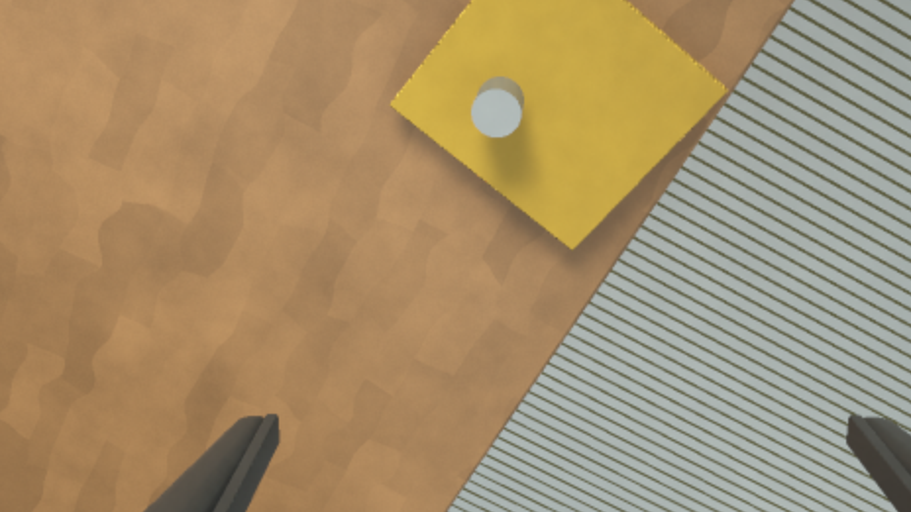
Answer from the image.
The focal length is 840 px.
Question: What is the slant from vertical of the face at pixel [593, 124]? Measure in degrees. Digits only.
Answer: 90

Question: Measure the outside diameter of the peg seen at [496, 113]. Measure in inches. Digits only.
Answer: 0.8

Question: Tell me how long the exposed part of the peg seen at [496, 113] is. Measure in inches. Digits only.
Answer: 0.8

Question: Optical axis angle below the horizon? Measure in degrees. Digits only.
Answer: 64

